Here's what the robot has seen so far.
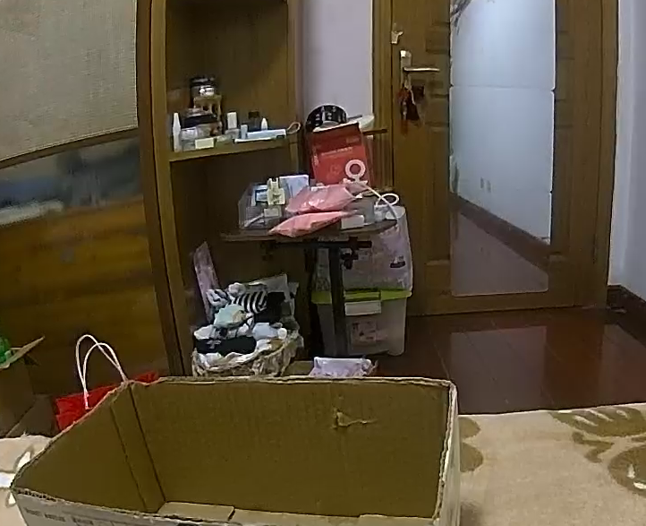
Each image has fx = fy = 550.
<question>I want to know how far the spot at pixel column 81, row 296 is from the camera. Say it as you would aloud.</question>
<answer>one hundred fifty-four centimetres</answer>
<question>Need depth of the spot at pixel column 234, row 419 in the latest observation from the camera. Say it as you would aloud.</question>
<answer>thirty-seven centimetres</answer>
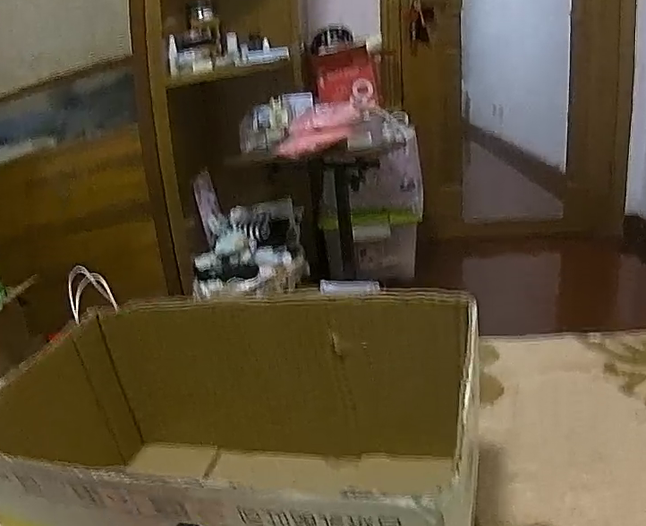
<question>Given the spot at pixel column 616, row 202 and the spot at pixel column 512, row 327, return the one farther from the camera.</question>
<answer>the spot at pixel column 616, row 202</answer>
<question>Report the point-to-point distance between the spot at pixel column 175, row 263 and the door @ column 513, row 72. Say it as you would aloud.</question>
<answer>one hundred thirty-two centimetres</answer>
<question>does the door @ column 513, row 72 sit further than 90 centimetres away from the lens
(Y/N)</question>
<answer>Y</answer>
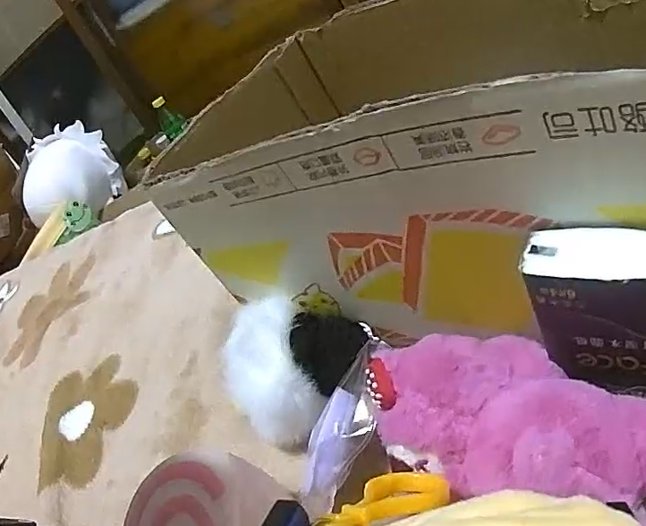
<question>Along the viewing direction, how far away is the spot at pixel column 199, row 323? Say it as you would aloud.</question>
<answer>thirty-four centimetres</answer>
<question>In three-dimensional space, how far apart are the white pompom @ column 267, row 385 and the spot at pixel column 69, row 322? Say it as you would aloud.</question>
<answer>thirty-five centimetres</answer>
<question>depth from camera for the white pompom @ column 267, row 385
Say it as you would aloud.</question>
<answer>twenty-two centimetres</answer>
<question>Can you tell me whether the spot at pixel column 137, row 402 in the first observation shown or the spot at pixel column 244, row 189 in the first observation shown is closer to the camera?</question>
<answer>the spot at pixel column 137, row 402 in the first observation shown</answer>
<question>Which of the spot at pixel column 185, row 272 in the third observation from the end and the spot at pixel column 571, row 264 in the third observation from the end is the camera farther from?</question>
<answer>the spot at pixel column 571, row 264 in the third observation from the end</answer>
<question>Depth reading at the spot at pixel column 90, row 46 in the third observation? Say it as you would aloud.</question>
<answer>one hundred forty-six centimetres</answer>
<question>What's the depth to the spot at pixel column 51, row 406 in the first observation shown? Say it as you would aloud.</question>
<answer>one hundred thirty-seven centimetres</answer>
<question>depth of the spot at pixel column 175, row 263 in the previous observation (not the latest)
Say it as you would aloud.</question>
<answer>one hundred forty-two centimetres</answer>
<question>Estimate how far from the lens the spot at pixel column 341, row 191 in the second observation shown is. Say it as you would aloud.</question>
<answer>one hundred thirty-two centimetres</answer>
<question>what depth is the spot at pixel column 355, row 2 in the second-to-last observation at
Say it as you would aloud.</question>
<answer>one hundred seventy-three centimetres</answer>
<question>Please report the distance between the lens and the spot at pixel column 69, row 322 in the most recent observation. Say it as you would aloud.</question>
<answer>forty-nine centimetres</answer>
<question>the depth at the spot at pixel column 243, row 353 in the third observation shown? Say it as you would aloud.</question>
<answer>twenty-three centimetres</answer>
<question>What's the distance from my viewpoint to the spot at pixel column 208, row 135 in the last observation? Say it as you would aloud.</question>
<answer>twenty-six centimetres</answer>
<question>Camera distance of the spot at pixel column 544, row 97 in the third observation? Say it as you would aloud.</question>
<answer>twelve centimetres</answer>
